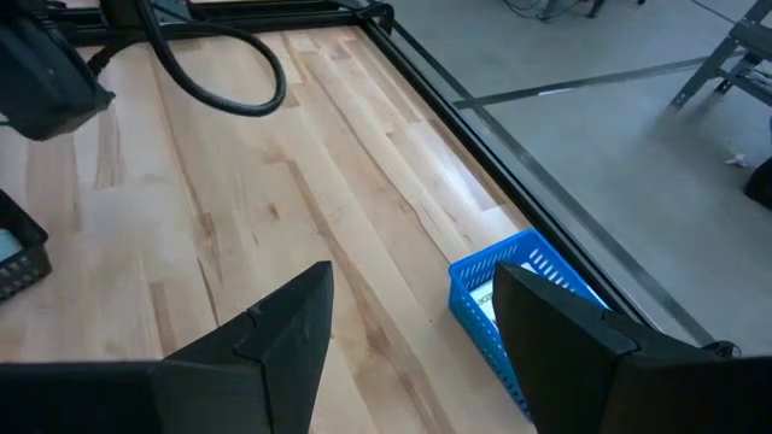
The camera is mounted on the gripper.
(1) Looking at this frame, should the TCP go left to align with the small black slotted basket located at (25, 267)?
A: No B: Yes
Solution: B
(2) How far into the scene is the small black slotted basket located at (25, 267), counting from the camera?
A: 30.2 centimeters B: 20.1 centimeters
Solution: A
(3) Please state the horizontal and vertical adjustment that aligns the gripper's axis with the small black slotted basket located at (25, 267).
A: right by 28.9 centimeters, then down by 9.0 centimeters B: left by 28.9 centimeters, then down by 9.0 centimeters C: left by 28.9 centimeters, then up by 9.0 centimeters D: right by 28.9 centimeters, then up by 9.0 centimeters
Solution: B
